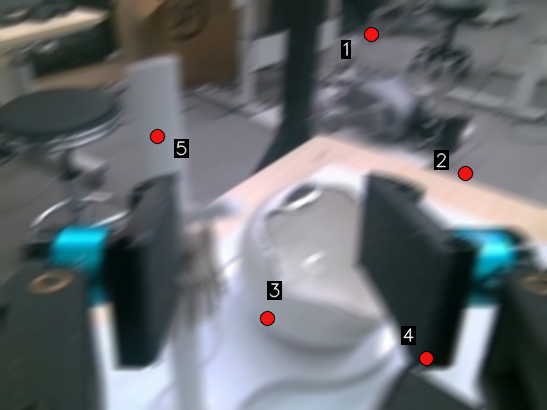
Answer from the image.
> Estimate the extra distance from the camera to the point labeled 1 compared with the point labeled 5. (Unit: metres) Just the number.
3.49
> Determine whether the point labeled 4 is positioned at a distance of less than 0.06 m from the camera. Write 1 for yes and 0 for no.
0
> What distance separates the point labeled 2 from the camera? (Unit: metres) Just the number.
1.91
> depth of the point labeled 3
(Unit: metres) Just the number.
0.32
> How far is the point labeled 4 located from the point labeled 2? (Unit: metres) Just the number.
2.00
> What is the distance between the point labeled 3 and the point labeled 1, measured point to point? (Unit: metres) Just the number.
3.75
